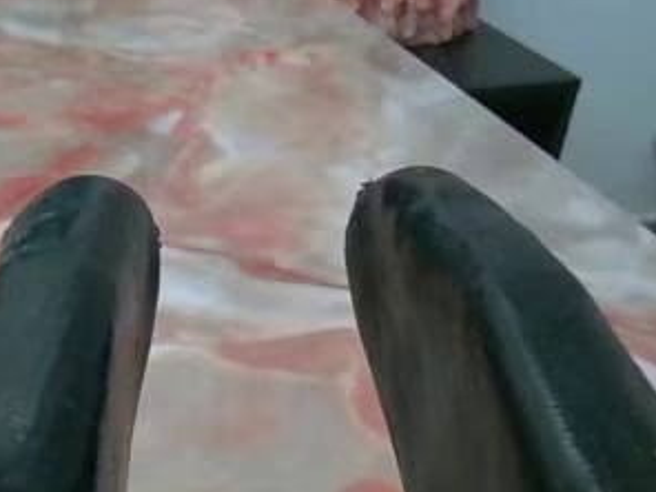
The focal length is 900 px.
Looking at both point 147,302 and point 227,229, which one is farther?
point 227,229

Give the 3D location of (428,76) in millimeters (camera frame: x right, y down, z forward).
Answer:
(55, -95, 521)

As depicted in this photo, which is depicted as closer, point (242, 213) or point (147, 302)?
point (147, 302)

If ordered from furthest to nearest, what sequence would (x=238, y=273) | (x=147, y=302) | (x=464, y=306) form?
1. (x=238, y=273)
2. (x=147, y=302)
3. (x=464, y=306)

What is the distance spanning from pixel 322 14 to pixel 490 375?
1.859 ft

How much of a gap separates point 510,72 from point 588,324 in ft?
3.205

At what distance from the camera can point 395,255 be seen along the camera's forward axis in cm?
9.0

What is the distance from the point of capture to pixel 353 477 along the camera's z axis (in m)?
0.233

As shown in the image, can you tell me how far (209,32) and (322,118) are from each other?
145 mm

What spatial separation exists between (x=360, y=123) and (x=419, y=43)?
64.8 cm

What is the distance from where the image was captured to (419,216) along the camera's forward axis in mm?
86

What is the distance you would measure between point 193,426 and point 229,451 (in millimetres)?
13

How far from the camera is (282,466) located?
23.3cm

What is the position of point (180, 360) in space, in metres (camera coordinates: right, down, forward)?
(-0.046, 0.035, 0.267)

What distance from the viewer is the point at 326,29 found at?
581 mm

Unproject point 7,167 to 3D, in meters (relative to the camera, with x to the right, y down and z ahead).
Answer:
(-0.136, -0.034, 0.366)

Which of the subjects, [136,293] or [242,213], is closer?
[136,293]

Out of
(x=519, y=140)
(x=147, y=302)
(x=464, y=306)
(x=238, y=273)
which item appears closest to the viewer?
(x=464, y=306)

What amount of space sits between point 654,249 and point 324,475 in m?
0.198

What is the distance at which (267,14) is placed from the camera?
59.8 cm

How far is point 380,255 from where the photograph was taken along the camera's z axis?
0.095m

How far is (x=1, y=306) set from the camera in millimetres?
68

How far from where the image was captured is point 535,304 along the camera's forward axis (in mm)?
71
